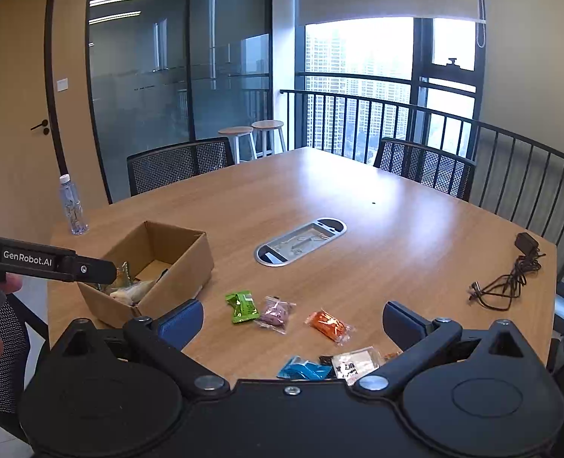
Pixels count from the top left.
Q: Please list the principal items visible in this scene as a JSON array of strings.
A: ["table", "cardboard box", "plastic bottle", "small packets", "black cable", "chairs", "stools", "railing", "window", "door"]
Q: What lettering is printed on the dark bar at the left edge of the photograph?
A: GenRobot.AI
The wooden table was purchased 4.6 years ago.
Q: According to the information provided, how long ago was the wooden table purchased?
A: 4.6 years ago
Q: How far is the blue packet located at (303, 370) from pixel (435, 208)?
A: About 69.1 cm, straight-line.
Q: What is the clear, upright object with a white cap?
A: It is a plastic bottle.
